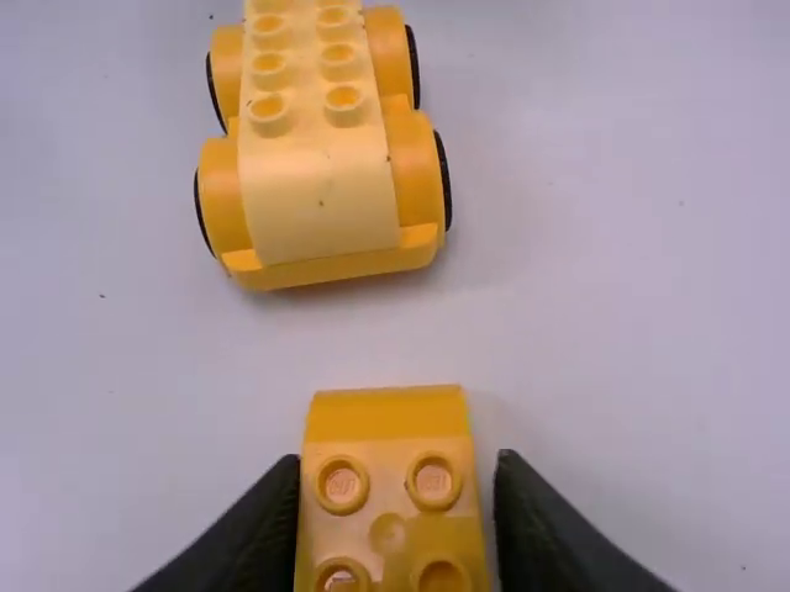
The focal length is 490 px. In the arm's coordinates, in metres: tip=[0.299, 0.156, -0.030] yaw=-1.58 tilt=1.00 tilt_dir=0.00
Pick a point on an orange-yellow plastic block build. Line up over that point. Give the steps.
Orange-yellow plastic block build: at (390, 523)
Spot straight below the gripper: (400, 479)
Gap right in the image: about -0.002 m
Gap up in the image: about -0.010 m
Image right, in the arm's axes = (cos(yaw), sin(yaw)) = (cos(-1.58), sin(-1.58)) = (-0.009, -1.000)
Image up, in the arm's axes = (-sin(yaw), cos(yaw)) = (1.000, -0.009)
Move = gap right * image right + gap up * image up = -0.002 * (-0.009, -1.000) + (-0.010) * (1.000, -0.009) = (-0.010, 0.002) m
New position = tip + move = (0.299, 0.156) + (-0.010, 0.002) = (0.289, 0.158) m
Length of the move = sqrt((-0.010)^2 + 0.002^2) = 0.010 m
Lined up already (within 0.02 m)? 0.010 < 0.02, so yes
